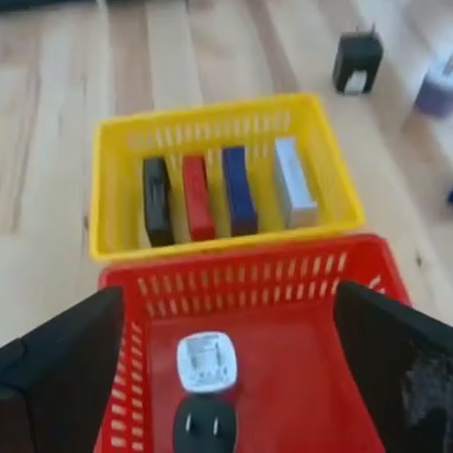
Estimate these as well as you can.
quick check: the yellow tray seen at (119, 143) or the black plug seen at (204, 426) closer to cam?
The black plug.
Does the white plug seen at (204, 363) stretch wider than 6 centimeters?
No.
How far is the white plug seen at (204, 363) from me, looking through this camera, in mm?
210 millimeters.
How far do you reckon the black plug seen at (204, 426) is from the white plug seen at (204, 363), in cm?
2.9 centimeters.
